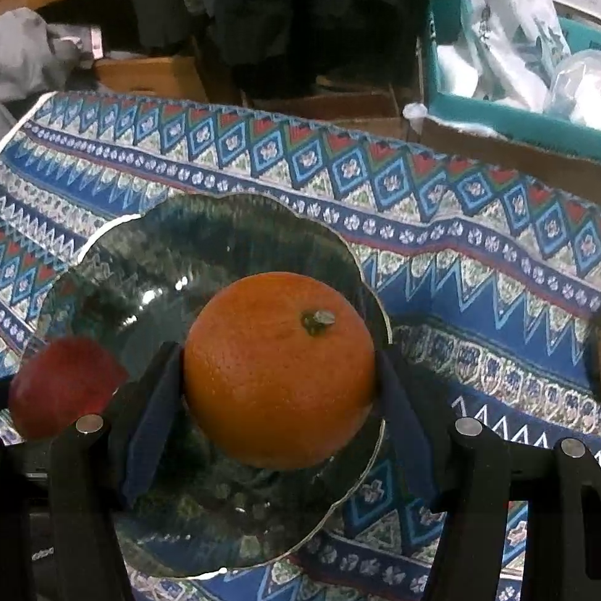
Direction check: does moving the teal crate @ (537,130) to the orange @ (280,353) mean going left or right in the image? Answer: left
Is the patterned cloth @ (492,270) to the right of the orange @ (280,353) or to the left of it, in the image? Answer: right
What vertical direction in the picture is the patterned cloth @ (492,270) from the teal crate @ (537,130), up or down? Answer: down
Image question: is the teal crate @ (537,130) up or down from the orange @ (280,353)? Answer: up
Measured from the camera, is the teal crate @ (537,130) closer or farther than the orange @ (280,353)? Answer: farther
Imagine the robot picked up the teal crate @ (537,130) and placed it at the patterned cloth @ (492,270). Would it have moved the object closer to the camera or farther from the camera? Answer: closer
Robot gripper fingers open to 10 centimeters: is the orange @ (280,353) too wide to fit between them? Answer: no
